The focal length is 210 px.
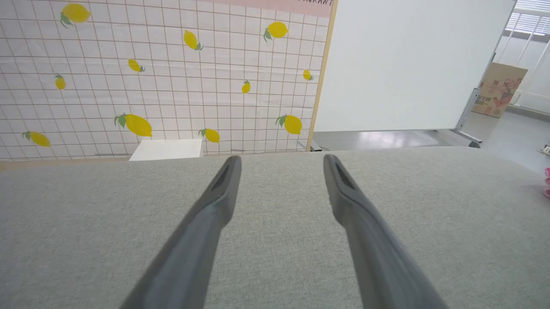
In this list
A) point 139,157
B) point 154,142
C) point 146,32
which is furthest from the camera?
point 154,142

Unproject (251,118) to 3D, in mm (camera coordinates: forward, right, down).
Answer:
(857, -83, -113)

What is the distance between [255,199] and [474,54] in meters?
1.583

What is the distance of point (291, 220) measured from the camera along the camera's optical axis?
0.243 meters

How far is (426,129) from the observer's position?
1.353 m

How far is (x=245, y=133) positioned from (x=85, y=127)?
1.873 feet

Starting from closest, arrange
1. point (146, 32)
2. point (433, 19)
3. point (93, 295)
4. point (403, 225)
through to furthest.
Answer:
1. point (93, 295)
2. point (403, 225)
3. point (146, 32)
4. point (433, 19)

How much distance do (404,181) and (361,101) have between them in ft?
2.936

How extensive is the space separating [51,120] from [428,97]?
5.808ft

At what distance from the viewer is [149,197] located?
0.262m

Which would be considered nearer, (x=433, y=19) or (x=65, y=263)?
(x=65, y=263)

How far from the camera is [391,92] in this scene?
1.150 m

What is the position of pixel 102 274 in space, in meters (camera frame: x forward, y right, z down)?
(0.174, -0.144, 0.110)

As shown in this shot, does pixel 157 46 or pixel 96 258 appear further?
pixel 157 46

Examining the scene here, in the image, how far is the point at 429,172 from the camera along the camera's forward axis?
0.366 m

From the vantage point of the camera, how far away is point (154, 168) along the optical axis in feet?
1.056

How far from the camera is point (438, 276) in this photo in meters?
0.194

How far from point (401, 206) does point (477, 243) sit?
87mm

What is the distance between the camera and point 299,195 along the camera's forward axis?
0.285 meters

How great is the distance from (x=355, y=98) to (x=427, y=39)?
1.507 ft

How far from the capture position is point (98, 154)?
79.5cm

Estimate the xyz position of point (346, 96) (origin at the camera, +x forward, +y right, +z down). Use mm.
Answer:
(1097, 384, -262)

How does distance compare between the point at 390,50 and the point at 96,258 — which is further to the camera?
the point at 390,50
